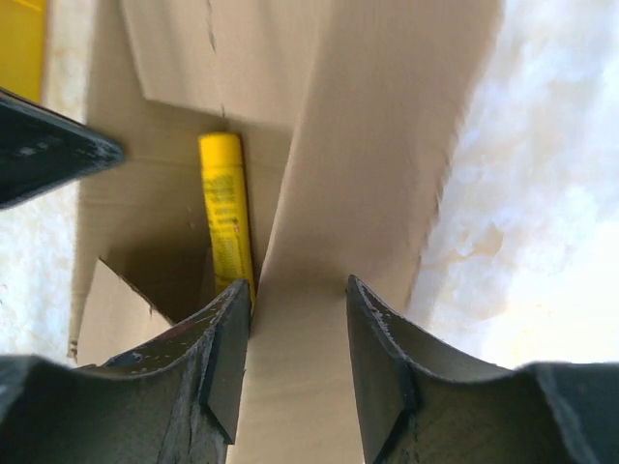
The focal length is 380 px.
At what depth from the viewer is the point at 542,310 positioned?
0.736 feet

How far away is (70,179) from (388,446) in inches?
9.01

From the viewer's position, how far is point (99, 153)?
0.746 feet

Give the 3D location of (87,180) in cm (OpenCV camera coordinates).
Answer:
(-13.8, -3.4, 23.3)

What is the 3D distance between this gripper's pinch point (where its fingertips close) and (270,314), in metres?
0.02

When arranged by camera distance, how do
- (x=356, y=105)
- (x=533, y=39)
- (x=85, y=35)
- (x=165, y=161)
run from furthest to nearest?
(x=85, y=35) > (x=165, y=161) > (x=533, y=39) > (x=356, y=105)

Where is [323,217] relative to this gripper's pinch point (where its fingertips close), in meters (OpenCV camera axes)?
(0.009, -0.027, 0.002)

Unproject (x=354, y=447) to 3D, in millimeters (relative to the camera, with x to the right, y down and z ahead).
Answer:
(23, 106, 189)

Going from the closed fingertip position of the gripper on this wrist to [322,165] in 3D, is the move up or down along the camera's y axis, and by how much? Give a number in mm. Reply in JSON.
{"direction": "up", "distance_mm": 47}

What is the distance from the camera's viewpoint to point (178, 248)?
0.29 meters

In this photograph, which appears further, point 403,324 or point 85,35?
point 85,35

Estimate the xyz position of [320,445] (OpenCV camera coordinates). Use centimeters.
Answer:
(0.5, 10.0, 18.0)

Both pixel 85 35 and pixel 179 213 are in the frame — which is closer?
pixel 179 213

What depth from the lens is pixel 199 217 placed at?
0.29 metres

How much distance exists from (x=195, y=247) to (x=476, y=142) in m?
0.21

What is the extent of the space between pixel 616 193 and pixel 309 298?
7.10 inches

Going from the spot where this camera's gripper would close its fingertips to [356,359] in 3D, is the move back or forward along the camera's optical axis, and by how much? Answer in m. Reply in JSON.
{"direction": "back", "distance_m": 0.028}

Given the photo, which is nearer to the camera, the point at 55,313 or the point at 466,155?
the point at 466,155

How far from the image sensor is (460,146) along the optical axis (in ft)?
0.77

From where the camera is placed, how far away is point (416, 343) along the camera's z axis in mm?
85

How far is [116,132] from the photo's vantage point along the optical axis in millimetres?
235

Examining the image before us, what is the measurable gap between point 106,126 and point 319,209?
0.16 metres

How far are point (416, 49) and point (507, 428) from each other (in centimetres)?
14.2

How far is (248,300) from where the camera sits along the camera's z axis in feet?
0.44

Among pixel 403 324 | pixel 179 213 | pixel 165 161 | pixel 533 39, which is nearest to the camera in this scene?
pixel 403 324

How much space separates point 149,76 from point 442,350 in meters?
0.22

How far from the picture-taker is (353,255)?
0.16 meters
